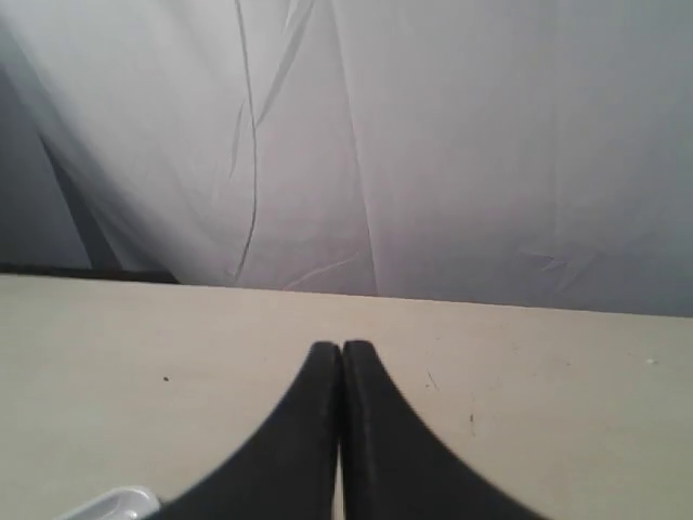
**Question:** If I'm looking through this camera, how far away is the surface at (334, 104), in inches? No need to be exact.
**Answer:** I'd estimate 28 in.

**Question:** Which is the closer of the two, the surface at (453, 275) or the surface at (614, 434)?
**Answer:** The surface at (614, 434) is nearer the lens.

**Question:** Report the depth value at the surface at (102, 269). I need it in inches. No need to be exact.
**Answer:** Maybe 48 in.

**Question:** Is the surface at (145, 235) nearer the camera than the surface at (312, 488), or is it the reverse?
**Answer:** It's the surface at (312, 488).

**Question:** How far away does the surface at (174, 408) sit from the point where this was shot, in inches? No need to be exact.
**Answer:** Maybe 20 in.

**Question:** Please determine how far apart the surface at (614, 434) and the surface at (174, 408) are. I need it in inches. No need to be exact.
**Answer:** Best guess: 15 in.

